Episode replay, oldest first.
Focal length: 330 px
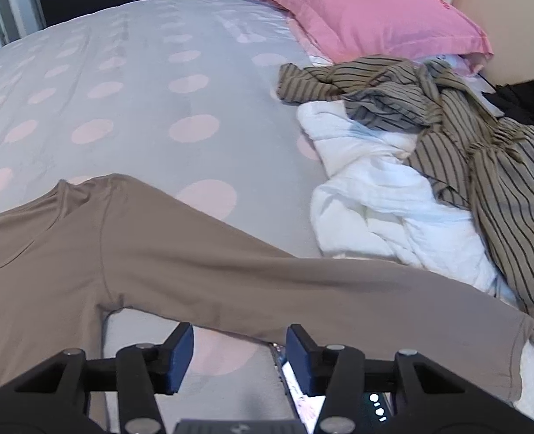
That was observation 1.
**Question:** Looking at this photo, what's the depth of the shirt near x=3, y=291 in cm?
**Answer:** ~27.1 centimeters.

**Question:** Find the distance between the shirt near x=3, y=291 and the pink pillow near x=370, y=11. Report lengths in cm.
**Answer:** ~83.2 centimeters.

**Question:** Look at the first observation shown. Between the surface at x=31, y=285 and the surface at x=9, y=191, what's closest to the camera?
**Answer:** The surface at x=31, y=285.

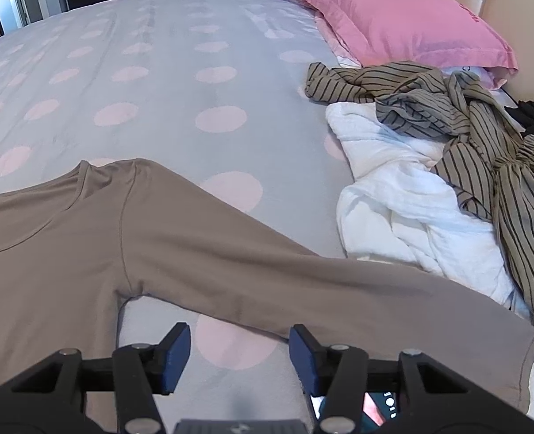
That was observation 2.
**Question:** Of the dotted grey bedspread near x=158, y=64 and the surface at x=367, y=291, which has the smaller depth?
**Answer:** The surface at x=367, y=291.

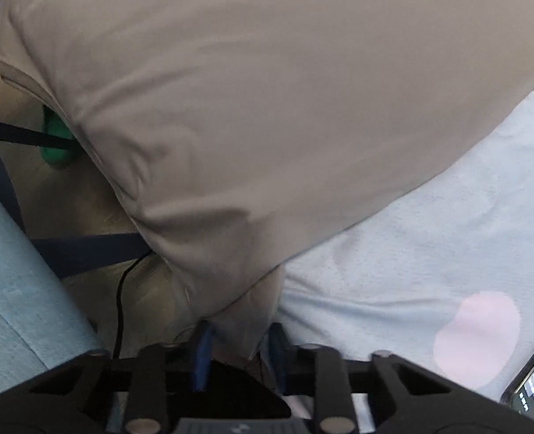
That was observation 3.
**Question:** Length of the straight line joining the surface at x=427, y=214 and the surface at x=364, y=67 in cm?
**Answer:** ~9.5 centimeters.

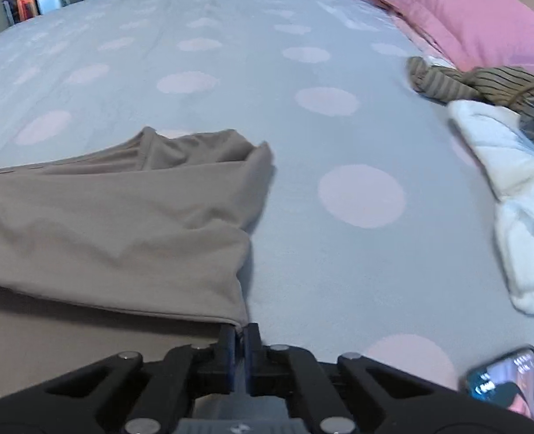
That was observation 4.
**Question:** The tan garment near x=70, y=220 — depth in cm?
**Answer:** ~18.5 centimeters.

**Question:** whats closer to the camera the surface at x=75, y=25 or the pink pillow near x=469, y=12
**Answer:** The pink pillow near x=469, y=12.

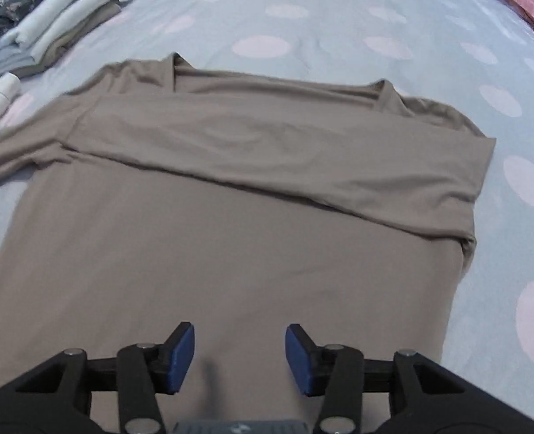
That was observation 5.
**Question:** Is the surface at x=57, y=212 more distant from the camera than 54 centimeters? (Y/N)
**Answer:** N.

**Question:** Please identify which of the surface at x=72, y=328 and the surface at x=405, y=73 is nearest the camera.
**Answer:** The surface at x=72, y=328.

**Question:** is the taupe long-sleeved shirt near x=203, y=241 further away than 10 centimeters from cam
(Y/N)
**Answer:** Y.

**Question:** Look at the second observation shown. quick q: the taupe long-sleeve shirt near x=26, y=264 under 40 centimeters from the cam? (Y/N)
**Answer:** Y.

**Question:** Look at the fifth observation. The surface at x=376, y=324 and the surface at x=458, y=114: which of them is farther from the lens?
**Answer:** The surface at x=458, y=114.

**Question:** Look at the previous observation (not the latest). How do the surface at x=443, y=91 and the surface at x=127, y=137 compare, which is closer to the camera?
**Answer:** The surface at x=127, y=137.

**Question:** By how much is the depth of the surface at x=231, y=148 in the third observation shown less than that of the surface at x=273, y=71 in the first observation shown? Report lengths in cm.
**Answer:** 42.0 centimeters.

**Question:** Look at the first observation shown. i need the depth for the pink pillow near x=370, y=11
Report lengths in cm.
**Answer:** ~62.3 centimeters.

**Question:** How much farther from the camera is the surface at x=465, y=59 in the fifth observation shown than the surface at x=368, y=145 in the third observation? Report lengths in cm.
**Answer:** 23.3 centimeters.

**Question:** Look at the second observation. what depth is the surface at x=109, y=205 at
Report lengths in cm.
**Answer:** ~33.6 centimeters.

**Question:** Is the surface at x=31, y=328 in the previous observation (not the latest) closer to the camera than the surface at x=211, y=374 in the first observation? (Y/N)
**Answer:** Y.

